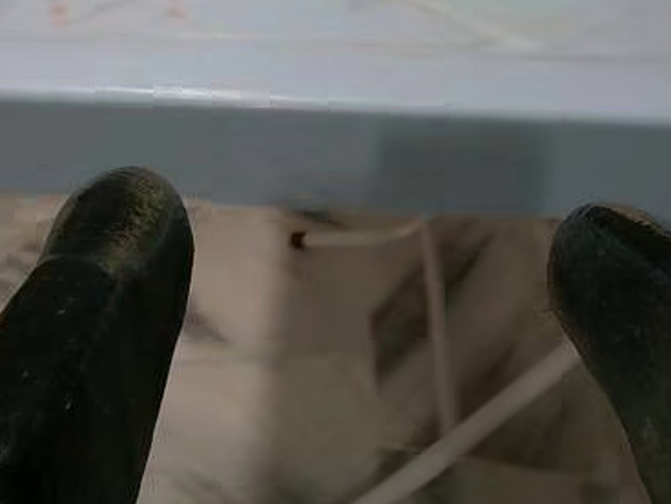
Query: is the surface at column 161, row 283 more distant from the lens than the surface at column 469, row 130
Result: no
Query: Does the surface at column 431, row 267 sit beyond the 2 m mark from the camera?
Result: no
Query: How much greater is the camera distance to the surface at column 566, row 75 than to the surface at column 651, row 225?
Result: about 0.130 m
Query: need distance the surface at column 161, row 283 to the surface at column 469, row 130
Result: about 0.146 m
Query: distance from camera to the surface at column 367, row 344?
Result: about 1.032 m
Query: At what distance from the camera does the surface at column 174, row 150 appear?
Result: about 0.225 m
